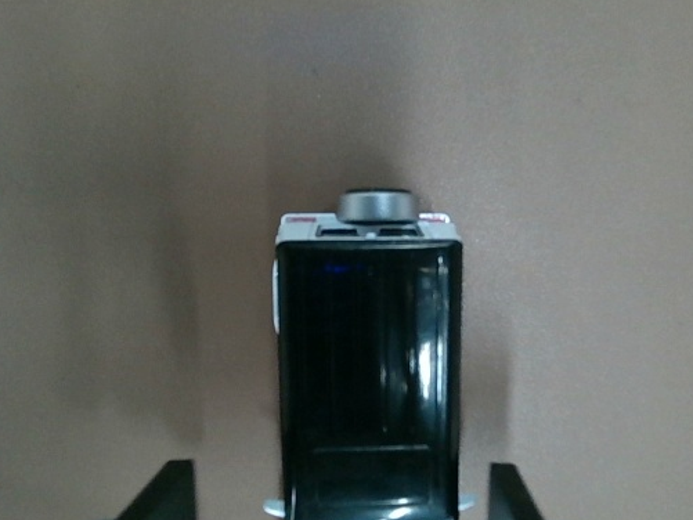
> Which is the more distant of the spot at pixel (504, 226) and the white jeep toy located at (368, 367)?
The spot at pixel (504, 226) sits farther back.
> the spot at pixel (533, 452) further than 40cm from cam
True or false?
False.
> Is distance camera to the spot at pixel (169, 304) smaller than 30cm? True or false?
True.
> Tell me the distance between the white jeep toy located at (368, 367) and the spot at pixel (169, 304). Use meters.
It's about 0.08m.
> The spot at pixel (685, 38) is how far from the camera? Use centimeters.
17cm from the camera.
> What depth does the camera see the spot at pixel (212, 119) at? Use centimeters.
Roughly 17cm from the viewpoint.
